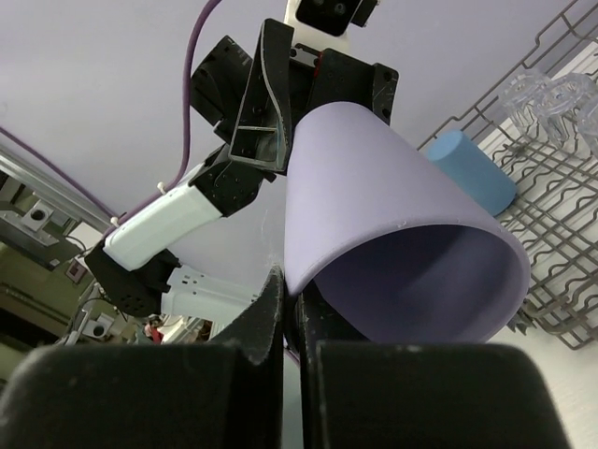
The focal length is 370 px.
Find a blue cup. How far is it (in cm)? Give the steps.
Pixel: (453, 153)
Endpoints: (437, 138), (509, 203)
Size in the image = √((509 - 437)² + (203 - 138)²) = 97 px
Physical size ≈ 14.4 cm
Depth = focal length · physical size / size in the image = 370 · 14.4 / 97 = 54.9 cm
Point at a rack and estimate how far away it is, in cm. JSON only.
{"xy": [551, 215], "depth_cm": 48.4}
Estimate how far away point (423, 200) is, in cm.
10.9
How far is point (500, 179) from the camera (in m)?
0.532
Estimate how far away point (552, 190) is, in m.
0.506
